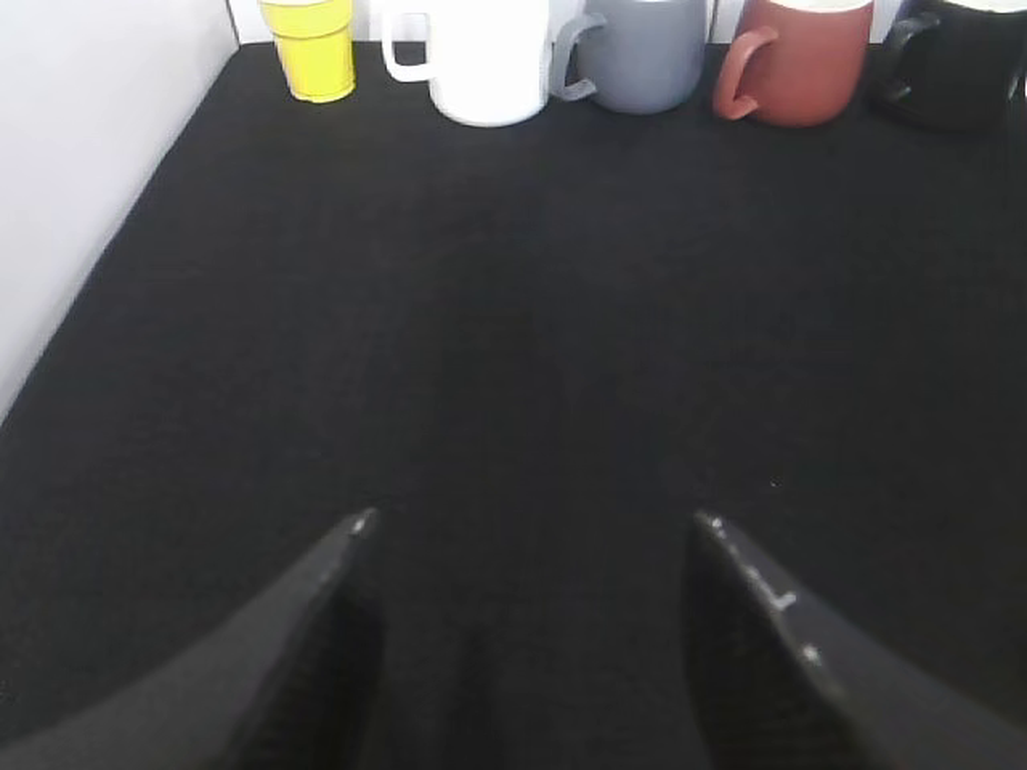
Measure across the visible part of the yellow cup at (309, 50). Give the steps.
Physical size ~ 5.0 cm
Endpoints: (277, 51), (351, 49)
Size in pixels = sqrt((351 - 277)**2 + (51 - 49)**2) = 74 px
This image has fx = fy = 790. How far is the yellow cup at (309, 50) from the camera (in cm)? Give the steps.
Depth = focal length * physical size / size in pixels = 790 * 5.0 / 74 = 53.4 cm
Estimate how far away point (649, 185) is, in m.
0.49
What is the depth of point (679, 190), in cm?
48.7
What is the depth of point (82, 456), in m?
0.35
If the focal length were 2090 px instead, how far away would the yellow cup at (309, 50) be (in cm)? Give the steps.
Depth = focal length * physical size / size in pixels = 2090 * 5.0 / 74 = 141.2 cm
